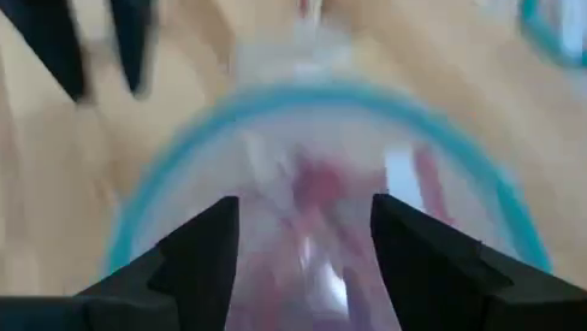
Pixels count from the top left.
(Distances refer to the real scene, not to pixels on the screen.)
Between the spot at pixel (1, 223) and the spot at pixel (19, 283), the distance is 1.8 in.
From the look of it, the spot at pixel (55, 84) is 11.3 in from the camera.
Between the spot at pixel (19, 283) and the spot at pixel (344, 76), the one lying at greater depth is the spot at pixel (344, 76).
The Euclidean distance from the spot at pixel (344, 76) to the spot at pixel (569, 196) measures 6.0 in.
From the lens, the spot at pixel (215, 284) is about 3.1 in away.
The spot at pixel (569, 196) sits 9.1 in from the camera.
